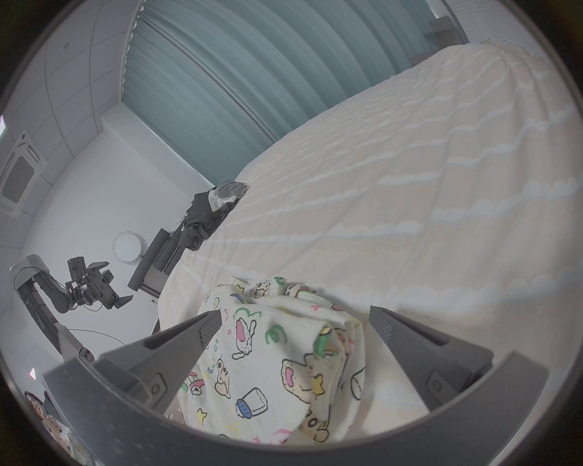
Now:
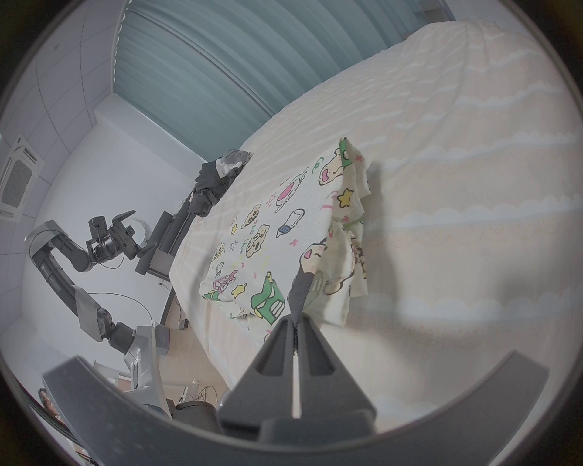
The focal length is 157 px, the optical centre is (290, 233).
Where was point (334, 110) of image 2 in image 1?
[340, 151]
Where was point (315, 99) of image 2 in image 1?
[319, 130]
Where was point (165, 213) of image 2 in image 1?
[162, 230]
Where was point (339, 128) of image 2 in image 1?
[346, 185]
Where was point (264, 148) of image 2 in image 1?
[260, 184]
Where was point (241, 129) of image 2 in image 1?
[243, 152]
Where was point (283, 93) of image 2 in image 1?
[286, 118]
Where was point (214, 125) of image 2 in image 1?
[217, 146]
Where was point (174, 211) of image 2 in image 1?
[172, 229]
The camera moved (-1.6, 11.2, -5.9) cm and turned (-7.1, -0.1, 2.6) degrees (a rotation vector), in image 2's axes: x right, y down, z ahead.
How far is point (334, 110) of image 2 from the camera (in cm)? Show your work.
In image 1: (340, 151)
Lens distortion: too large to triangulate
Estimated depth ≈ 37.7 cm
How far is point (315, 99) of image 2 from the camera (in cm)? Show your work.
In image 1: (319, 130)
Lens distortion: too large to triangulate
Estimated depth ≈ 60.9 cm
